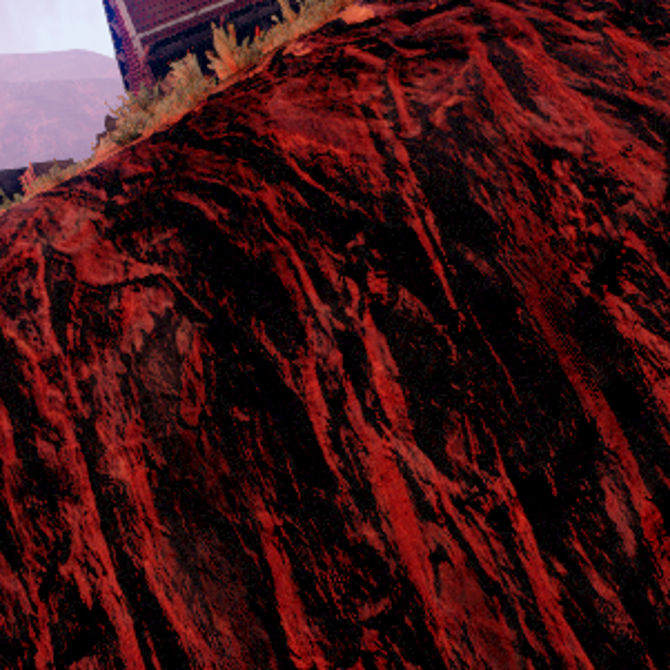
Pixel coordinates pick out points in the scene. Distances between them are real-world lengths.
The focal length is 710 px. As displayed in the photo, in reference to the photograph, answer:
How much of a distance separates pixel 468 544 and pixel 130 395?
59.8 inches

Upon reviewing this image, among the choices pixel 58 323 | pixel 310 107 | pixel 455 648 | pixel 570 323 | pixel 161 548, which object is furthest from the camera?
pixel 310 107

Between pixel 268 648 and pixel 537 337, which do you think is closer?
pixel 268 648

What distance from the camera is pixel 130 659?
2.65 meters

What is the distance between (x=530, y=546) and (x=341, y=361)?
3.36 ft

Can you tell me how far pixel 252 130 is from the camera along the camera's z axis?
12.6ft

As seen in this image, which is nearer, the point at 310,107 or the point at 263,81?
the point at 310,107

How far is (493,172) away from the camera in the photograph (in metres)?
3.26

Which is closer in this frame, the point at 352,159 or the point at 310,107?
the point at 352,159

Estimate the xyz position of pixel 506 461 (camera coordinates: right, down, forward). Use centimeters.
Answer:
(64, 49, 280)

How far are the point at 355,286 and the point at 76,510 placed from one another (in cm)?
154

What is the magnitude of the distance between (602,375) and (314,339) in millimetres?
1126

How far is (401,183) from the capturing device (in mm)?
3283

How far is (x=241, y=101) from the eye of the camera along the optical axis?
14.3 feet

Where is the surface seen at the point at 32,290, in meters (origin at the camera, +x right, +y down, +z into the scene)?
(-1.49, -0.22, 3.36)

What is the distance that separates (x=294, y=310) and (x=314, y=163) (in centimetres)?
79

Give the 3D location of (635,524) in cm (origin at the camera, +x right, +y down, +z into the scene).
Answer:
(107, 69, 269)

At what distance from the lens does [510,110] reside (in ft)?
11.2

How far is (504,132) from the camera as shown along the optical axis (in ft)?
11.0

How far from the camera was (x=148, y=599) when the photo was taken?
2.70 meters

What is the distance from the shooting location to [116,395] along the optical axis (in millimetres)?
3006

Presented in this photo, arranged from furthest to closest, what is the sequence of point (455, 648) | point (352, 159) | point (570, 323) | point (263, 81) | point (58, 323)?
point (263, 81) → point (352, 159) → point (58, 323) → point (570, 323) → point (455, 648)

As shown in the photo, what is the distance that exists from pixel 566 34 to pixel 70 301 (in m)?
2.64
